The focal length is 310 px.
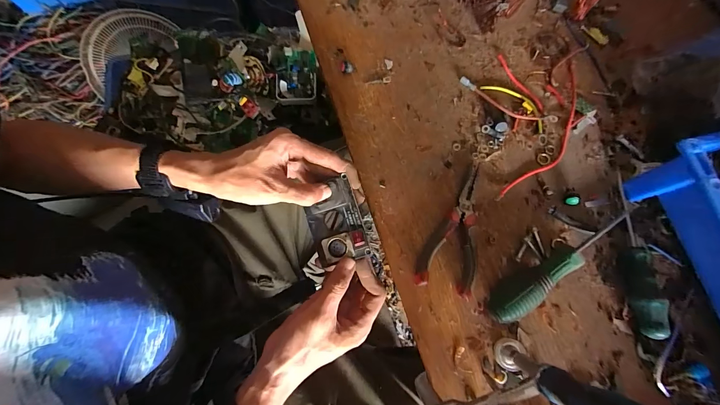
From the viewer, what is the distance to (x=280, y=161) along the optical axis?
0.959 feet

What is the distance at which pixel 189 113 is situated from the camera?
633 millimetres

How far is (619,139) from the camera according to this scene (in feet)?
1.204

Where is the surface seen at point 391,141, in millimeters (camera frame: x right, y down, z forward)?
(40, -75, 379)

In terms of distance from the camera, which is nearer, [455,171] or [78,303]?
[78,303]

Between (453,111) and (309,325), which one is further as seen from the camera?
(453,111)

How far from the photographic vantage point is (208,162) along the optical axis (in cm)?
30.0

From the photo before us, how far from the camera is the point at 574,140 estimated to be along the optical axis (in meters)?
0.374

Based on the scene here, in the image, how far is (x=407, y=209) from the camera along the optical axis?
0.352 meters

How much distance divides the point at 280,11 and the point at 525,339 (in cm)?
119.9

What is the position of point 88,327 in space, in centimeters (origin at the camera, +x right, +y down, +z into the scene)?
(-21.2, 9.8, 23.8)

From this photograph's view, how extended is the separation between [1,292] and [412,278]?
313 mm

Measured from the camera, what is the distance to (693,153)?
275mm

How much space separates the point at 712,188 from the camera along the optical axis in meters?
0.267

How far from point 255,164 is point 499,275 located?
27.9cm

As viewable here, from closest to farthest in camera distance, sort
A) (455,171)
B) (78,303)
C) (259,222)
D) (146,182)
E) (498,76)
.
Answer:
(78,303) → (146,182) → (455,171) → (498,76) → (259,222)

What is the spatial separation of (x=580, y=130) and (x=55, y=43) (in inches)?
71.19

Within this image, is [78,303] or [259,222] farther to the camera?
[259,222]

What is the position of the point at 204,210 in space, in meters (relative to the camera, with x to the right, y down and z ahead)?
(-0.178, 0.009, 0.350)

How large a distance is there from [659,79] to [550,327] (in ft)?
1.038

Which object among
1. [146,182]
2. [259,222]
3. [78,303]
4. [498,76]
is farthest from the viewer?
[259,222]

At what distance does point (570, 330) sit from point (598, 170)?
188 millimetres

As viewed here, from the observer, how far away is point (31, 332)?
0.201 m
